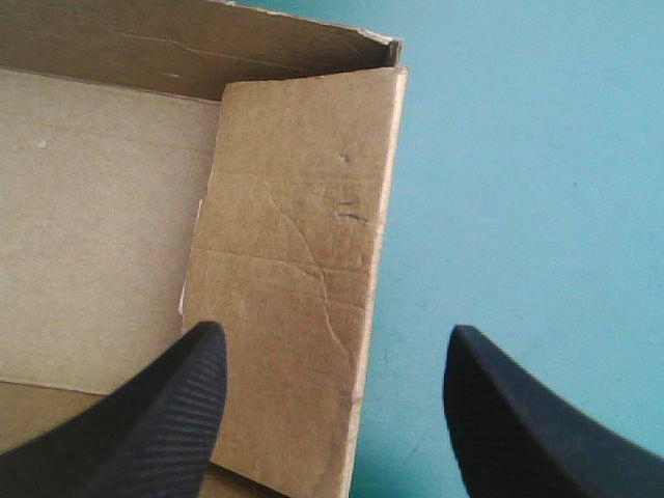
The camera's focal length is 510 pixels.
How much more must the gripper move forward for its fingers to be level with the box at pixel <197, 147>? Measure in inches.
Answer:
7.3in
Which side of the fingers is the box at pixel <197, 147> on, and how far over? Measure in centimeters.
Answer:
left: 7.8cm
